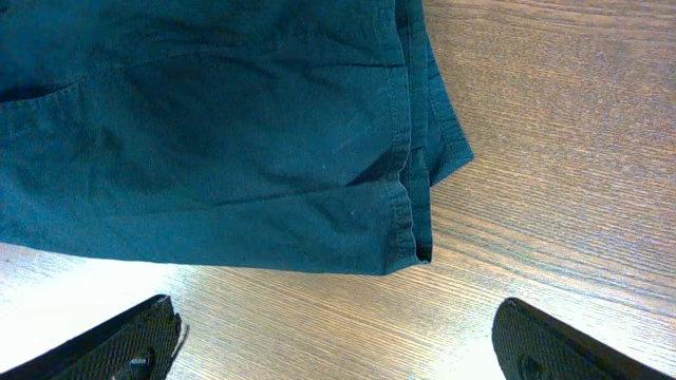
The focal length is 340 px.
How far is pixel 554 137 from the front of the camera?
233mm

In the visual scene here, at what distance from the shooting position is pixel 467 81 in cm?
24.7

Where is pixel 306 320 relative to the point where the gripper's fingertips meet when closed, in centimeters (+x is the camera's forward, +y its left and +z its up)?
(18.6, 2.3, -7.3)

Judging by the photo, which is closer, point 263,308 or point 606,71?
point 606,71

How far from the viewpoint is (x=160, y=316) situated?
0.285 feet

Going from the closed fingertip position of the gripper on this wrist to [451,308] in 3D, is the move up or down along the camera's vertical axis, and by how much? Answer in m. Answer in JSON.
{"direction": "down", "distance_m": 0.054}

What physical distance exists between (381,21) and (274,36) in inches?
3.41

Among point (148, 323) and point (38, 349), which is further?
point (38, 349)

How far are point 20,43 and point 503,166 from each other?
1.477 feet

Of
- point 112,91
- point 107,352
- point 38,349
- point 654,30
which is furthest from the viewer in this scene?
point 38,349

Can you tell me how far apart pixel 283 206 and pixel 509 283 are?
0.177 metres

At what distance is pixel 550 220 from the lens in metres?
0.235

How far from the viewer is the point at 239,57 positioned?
11.12 inches

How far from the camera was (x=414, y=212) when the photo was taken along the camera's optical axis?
9.93 inches

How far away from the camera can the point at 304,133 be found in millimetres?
270

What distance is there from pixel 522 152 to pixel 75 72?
39.6 cm

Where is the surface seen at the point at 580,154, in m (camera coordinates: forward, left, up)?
(0.229, -0.166, 0.023)

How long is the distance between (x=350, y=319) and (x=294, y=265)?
0.062 m

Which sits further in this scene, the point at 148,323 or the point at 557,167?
the point at 557,167

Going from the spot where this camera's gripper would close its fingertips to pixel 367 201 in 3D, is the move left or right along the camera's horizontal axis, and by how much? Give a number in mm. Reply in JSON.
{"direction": "right", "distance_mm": 24}

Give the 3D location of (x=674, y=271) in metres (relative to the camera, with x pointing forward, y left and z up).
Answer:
(0.218, -0.217, -0.053)

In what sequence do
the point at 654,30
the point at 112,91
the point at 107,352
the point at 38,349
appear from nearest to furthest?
1. the point at 107,352
2. the point at 654,30
3. the point at 112,91
4. the point at 38,349

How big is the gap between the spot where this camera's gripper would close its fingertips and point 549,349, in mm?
51

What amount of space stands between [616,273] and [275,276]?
0.246m

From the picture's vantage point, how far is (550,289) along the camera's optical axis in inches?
9.26

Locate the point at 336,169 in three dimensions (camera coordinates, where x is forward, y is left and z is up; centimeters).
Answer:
(26.4, -0.1, 1.5)

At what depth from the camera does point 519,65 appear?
23.8cm
